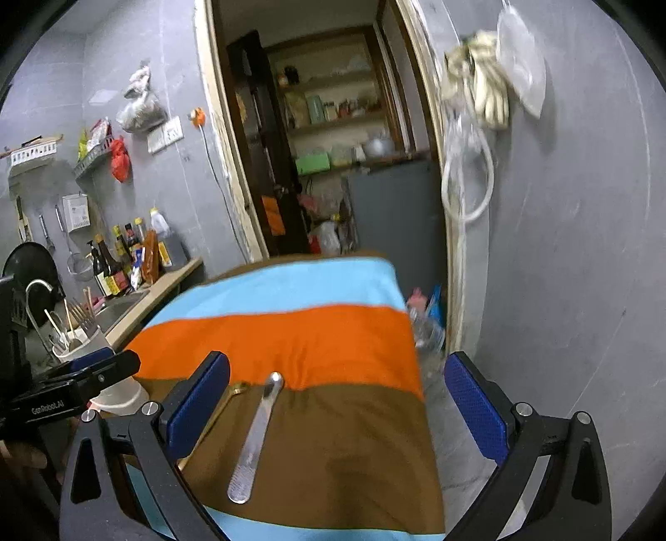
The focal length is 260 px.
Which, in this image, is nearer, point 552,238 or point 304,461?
point 304,461

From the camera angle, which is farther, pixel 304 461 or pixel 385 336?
pixel 385 336

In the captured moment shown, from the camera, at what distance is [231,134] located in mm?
723

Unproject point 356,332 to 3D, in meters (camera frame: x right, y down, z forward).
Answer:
(0.030, 0.070, 0.344)

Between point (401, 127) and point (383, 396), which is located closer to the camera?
point (383, 396)

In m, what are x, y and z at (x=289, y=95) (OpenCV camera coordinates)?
(-0.358, -1.484, 1.628)

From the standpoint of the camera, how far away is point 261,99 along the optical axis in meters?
1.306

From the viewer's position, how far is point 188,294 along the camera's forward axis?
21.67 inches

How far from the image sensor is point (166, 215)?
817 millimetres

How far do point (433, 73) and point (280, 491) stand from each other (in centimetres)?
98.2

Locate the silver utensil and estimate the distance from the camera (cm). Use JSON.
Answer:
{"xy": [256, 437], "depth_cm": 21.0}

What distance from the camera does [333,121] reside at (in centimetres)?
172.0

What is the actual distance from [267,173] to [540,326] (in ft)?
5.380

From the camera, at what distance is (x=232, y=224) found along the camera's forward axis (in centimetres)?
83.9

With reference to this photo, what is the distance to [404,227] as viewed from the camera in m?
1.179

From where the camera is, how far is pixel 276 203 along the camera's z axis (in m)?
1.532

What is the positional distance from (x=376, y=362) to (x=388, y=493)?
0.159 meters

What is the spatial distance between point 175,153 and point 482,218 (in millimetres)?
1102
